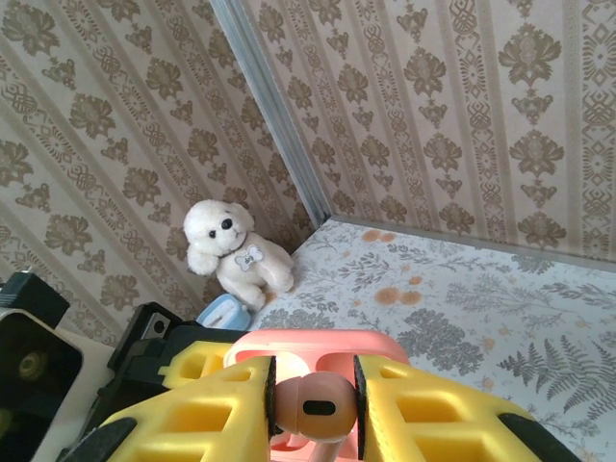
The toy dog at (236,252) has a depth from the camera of 70.5 cm.
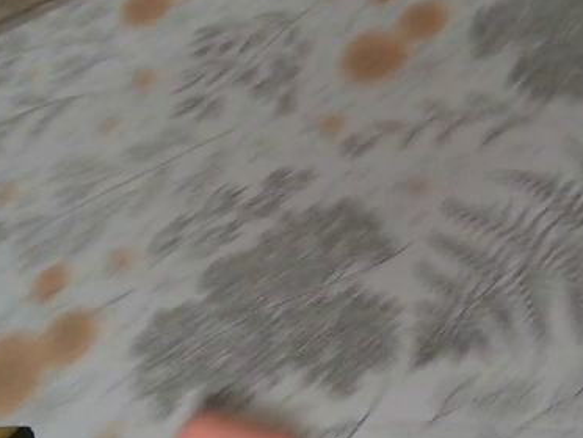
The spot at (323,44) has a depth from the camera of 39.3 cm.
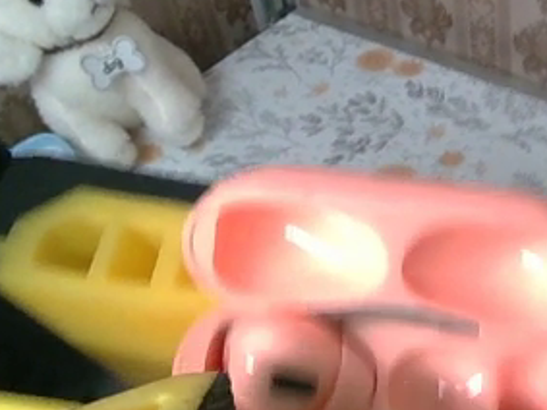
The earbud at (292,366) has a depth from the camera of 11.1 cm.
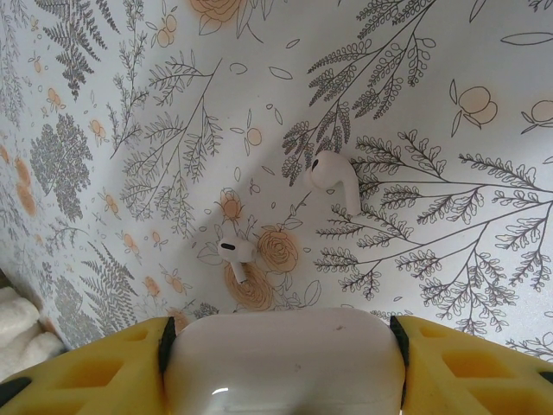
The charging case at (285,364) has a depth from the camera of 8.0 cm.
